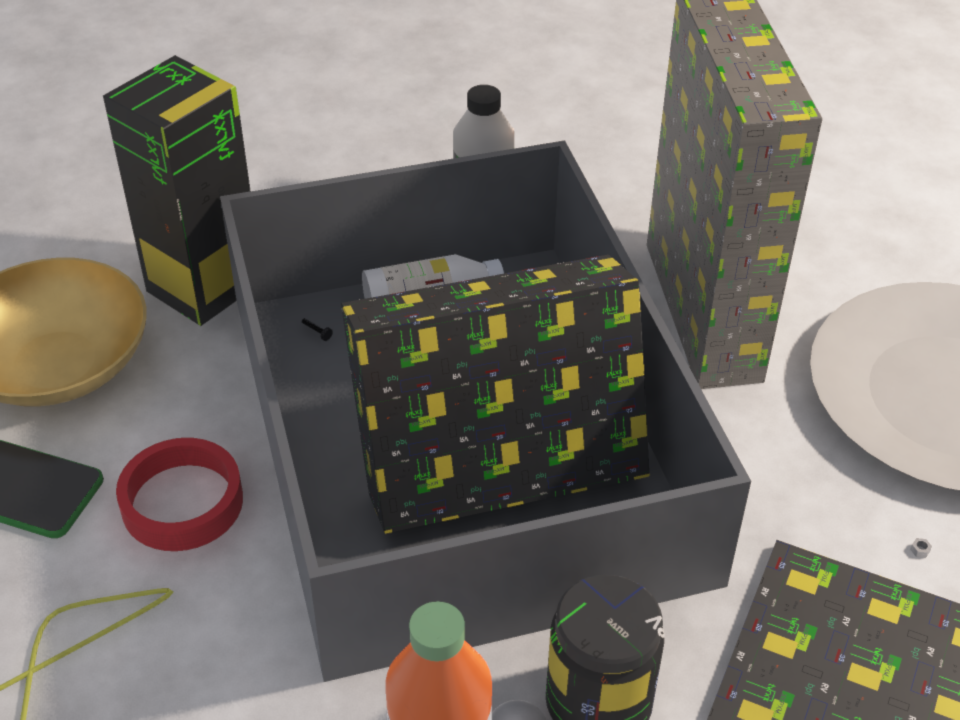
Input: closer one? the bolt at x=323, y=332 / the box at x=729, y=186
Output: The box.
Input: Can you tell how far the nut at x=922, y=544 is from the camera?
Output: Around 102.6 centimetres.
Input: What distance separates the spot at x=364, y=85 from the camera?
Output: Around 145.9 centimetres.
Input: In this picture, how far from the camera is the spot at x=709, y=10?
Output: Around 106.0 centimetres.
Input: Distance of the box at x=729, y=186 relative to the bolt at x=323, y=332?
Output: Around 37.3 centimetres.
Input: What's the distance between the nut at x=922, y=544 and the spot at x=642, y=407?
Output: Around 23.5 centimetres.
